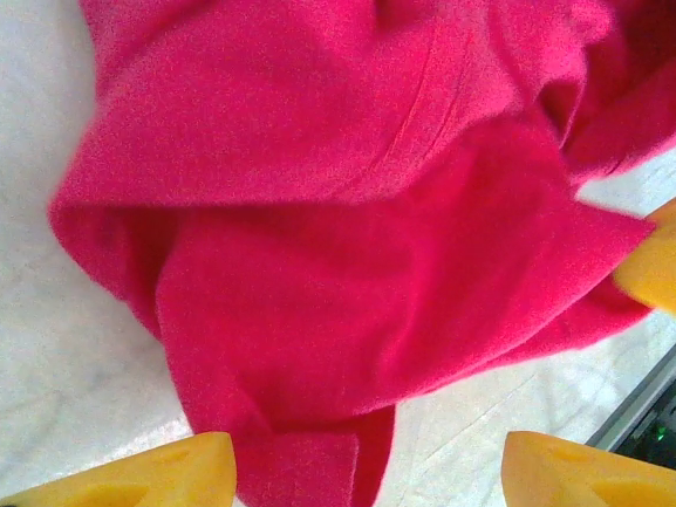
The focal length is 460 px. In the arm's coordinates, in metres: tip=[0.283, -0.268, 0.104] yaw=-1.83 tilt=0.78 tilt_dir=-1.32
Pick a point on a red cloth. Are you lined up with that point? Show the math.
Red cloth: at (252, 166)
Spot straight below the gripper: (287, 412)
Error right in the picture ~ -0.012 m
Error up in the picture ~ 0.059 m
Picture right, in the arm's axes = (cos(yaw), sin(yaw)) = (cos(-1.83), sin(-1.83)) = (-0.256, -0.967)
Picture up, in the arm's axes = (-sin(yaw), cos(yaw)) = (0.967, -0.256)
Move = error right * picture right + error up * picture up = -0.012 * (-0.256, -0.967) + 0.059 * (0.967, -0.256) = (0.060, -0.003) m
Target = tip + move = (0.283, -0.268) + (0.060, -0.003) = (0.343, -0.271) m
Length of the move = sqrt(0.060**2 + (-0.003)**2) = 0.060 m
Lined up (within 0.02 m)? 0.060 >= 0.02, so no
